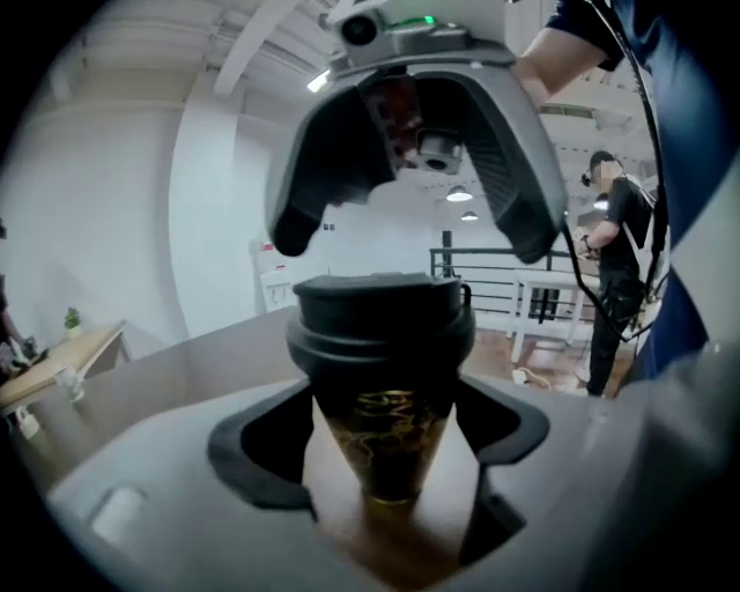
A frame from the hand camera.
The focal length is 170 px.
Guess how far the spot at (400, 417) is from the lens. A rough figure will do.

8 centimeters

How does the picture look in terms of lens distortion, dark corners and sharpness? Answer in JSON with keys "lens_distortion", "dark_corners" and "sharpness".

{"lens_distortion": "strong fisheye curving", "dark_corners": true, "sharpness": "somewhat soft"}

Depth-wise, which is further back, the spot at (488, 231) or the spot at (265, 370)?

The spot at (488, 231)

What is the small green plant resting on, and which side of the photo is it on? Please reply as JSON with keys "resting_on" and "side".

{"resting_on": "wooden table", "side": "left"}

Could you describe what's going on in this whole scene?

A black lidded cup with gold patterning stands between the dark jaws of a gripper in a bright, white-walled room, while a second grey gripper with black fingers is held above it by someone's arm. In the background, a person in dark clothes and a cap stands near a black railing and a white table. A wooden table with a small green plant is on the left.

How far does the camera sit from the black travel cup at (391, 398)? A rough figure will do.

8 centimeters

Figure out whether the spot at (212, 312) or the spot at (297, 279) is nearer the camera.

The spot at (212, 312)

